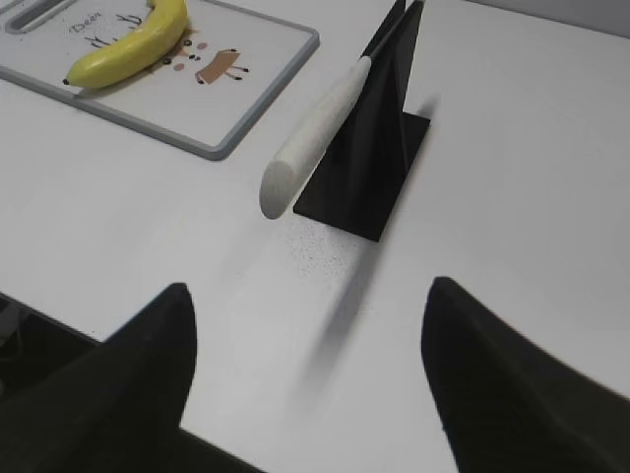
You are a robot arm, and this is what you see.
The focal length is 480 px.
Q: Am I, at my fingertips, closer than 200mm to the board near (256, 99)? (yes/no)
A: No
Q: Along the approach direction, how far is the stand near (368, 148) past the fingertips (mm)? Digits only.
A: 261
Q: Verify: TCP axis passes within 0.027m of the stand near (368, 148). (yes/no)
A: No
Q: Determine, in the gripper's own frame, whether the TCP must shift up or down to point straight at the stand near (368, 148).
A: down
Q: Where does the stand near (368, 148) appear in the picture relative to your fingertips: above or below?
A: Above
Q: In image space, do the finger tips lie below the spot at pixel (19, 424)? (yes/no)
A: No
